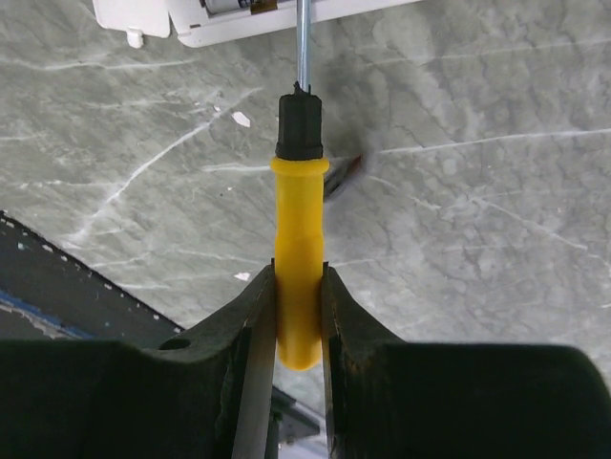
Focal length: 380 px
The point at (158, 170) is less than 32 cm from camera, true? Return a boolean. True
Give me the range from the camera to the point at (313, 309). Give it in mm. 135 mm
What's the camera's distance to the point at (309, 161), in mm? 116 mm
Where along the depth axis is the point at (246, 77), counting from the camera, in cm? 14.3 cm
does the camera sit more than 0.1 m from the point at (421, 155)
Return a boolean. True
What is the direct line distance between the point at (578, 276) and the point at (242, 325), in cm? 24.8 cm
